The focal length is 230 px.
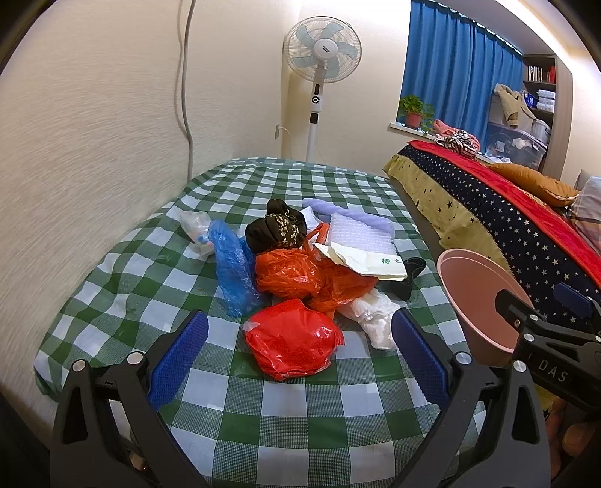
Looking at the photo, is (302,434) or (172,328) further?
(172,328)

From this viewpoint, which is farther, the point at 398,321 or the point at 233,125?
the point at 233,125

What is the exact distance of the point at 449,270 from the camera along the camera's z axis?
15.03 inches

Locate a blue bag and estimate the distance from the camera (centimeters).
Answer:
[233,268], 21.1 centimeters

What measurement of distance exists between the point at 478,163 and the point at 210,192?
114.0cm

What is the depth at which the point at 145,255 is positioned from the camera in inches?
9.20

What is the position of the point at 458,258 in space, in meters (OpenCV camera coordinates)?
(0.312, 0.026, 0.380)

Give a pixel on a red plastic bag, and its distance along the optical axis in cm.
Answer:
(293,340), 16.9 cm

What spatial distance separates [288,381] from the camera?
0.526 feet

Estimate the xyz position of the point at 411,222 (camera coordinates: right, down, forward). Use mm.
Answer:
(216, -44, 412)

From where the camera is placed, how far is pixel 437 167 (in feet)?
2.387

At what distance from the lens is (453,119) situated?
173.9 centimetres

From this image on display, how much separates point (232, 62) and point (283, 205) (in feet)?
1.735

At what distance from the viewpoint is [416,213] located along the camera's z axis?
85.7 centimetres

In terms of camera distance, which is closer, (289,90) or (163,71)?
(163,71)

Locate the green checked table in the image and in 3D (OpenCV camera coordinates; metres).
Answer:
(263, 417), at (-0.026, 0.123, 0.131)

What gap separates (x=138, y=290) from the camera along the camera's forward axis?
7.66 inches

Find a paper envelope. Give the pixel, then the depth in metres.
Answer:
(366, 259), 0.235 metres

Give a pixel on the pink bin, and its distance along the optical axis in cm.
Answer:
(485, 297), 37.2 cm

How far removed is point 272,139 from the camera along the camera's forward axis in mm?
1223

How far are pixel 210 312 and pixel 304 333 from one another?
9.6 centimetres

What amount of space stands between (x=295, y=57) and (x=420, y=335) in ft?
4.594
